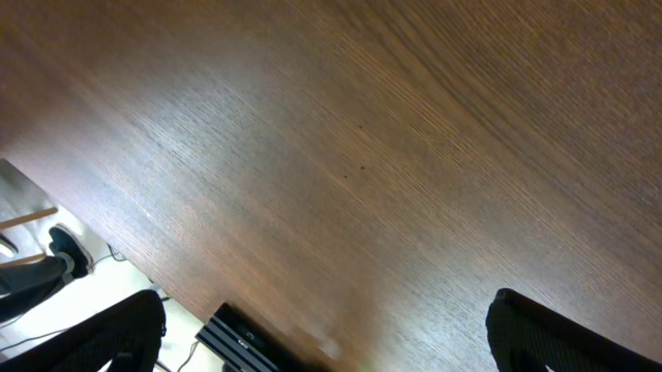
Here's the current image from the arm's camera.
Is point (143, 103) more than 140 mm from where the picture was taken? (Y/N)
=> Y
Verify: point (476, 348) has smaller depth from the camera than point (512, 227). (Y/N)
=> N
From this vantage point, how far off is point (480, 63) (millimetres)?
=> around 218 mm
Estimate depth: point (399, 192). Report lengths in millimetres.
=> around 269 mm
